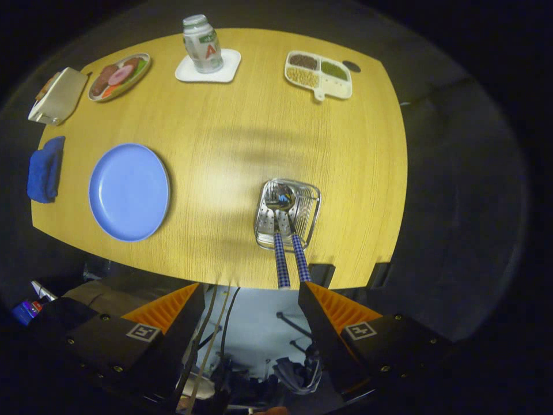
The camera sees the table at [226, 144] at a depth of 318 mm.
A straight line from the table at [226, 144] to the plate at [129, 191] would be 219 mm long.
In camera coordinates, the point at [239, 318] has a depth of 1084 mm.
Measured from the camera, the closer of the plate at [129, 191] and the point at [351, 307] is the point at [351, 307].
